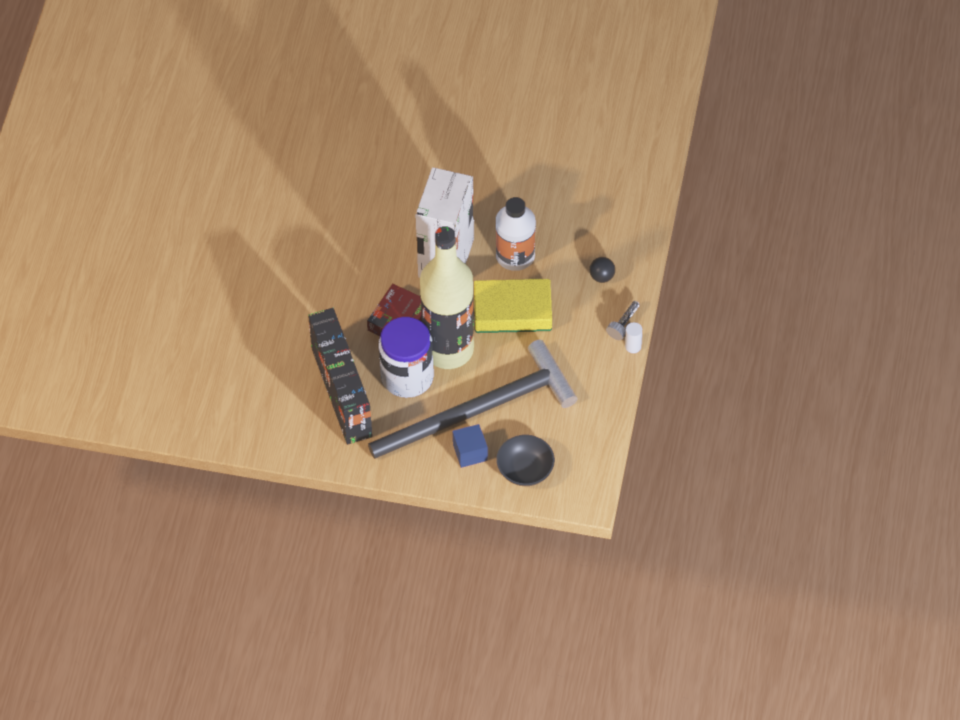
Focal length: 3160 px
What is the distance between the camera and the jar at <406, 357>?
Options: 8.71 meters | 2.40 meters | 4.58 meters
4.58 meters
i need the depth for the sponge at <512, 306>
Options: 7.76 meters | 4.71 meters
4.71 meters
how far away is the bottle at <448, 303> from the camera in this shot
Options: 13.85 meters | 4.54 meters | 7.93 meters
4.54 meters
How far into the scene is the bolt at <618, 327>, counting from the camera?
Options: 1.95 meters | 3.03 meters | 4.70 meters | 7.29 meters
4.70 meters
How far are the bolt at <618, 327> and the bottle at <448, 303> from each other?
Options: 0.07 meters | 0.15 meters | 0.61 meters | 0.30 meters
0.30 meters
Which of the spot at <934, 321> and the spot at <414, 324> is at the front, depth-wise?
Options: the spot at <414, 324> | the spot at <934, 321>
the spot at <414, 324>
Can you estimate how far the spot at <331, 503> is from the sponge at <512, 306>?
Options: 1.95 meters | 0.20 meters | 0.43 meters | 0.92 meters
0.92 meters
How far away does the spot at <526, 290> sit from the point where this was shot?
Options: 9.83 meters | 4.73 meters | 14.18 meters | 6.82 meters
4.73 meters
